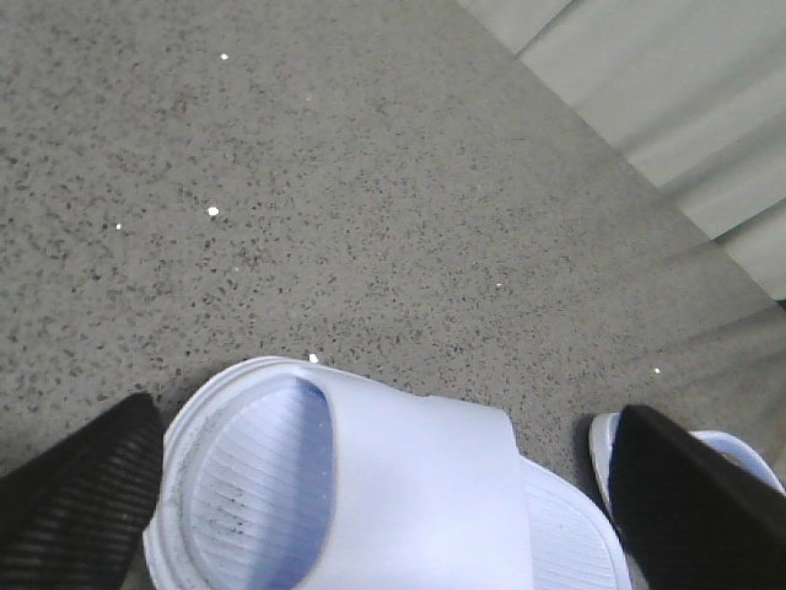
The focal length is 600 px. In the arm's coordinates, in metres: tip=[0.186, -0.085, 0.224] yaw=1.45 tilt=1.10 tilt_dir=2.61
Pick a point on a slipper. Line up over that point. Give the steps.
Slipper: pixel (315, 476)
Spot straight below the gripper: (185, 517)
Offset right in the picture ≈ 0.049 m
Offset up in the picture ≈ 0.022 m
Picture right, in the arm's axes = (cos(yaw), sin(yaw)) = (cos(1.45), sin(1.45)) = (0.121, 0.993)
Picture up, in the arm's axes = (-sin(yaw), cos(yaw)) = (-0.993, 0.121)
Move = offset right * picture right + offset up * picture up = 0.049 * (0.121, 0.993) + 0.022 * (-0.993, 0.121) = (-0.016, 0.051) m
New position = tip + move = (0.186, -0.085) + (-0.016, 0.051) = (0.170, -0.034) m
Length of the move = sqrt((-0.016)^2 + 0.051^2) = 0.053 m
Lined up already (within 0.02 m)? 0.053 >= 0.02, so no
